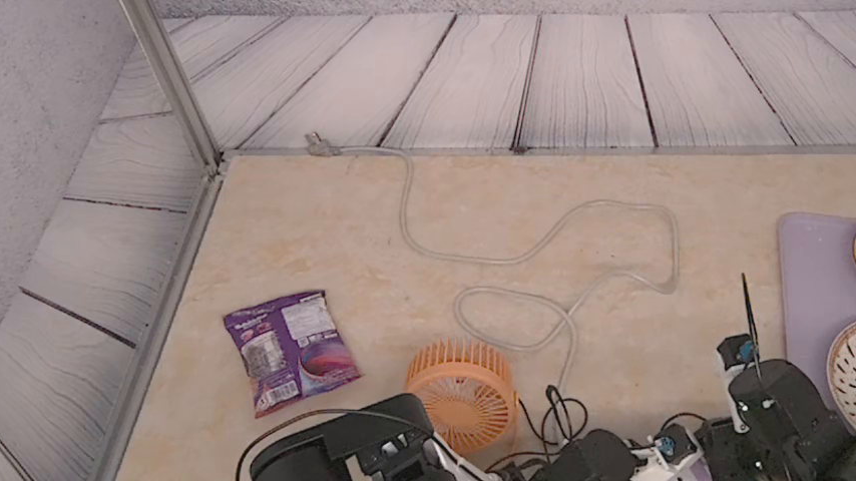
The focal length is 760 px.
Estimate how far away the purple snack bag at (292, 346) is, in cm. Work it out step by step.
Real size ≈ 13.0 cm
Endpoints: (242, 364), (342, 328)
Size in pixels = sqrt((342 - 242)^2 + (364 - 328)^2) = 106 px
Depth = focal length * real size / size in pixels = 760 * 13.0 / 106 = 93.2 cm
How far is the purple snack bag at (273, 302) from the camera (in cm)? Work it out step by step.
Real size ≈ 13.4 cm
Endpoints: (223, 315), (323, 289)
Size in pixels = sqrt((323 - 223)^2 + (315 - 289)^2) = 103 px
Depth = focal length * real size / size in pixels = 760 * 13.4 / 103 = 98.9 cm
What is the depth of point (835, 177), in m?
1.21
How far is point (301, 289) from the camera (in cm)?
105.5
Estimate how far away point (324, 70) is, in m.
1.16
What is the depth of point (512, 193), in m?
1.19
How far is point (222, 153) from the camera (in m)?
1.27
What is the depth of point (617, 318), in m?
1.03
